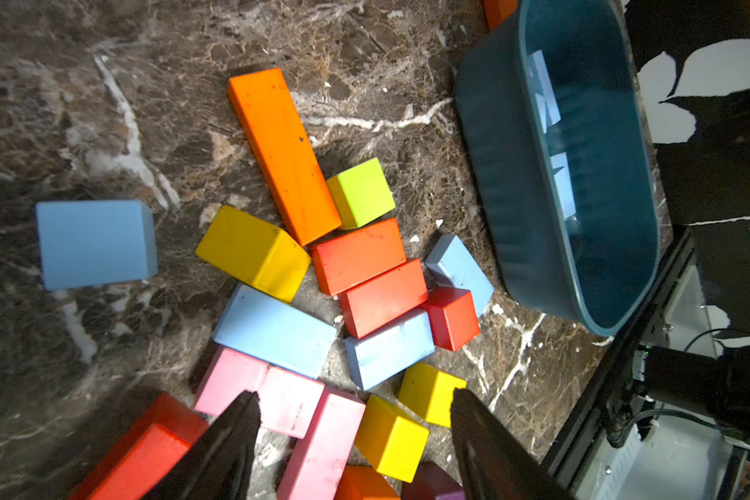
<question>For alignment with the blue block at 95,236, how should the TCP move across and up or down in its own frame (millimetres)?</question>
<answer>Left: 95 millimetres and up: 43 millimetres</answer>
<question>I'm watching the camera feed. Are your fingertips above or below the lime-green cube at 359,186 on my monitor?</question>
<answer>Below</answer>
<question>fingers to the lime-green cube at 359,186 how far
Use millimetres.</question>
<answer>101 millimetres</answer>
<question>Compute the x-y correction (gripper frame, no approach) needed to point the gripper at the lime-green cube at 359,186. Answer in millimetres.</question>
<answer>Right: 5 millimetres and up: 44 millimetres</answer>
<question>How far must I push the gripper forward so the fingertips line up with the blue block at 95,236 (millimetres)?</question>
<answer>32 millimetres</answer>
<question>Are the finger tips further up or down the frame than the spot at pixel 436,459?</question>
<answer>Up</answer>
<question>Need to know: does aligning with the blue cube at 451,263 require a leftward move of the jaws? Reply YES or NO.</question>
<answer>NO</answer>
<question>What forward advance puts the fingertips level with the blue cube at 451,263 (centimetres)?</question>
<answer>11.6 centimetres</answer>
